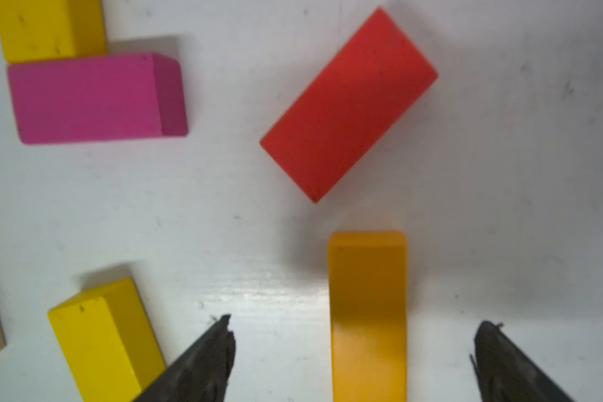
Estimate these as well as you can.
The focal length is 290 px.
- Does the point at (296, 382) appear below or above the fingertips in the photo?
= below
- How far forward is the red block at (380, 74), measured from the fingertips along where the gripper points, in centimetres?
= 3.7
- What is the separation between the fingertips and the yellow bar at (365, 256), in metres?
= 0.025
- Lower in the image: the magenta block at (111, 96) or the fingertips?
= the fingertips
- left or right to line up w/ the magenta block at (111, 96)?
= left
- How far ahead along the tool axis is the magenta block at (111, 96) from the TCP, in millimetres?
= 43
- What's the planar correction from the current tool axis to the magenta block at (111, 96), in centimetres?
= left 9.1, up 6.5
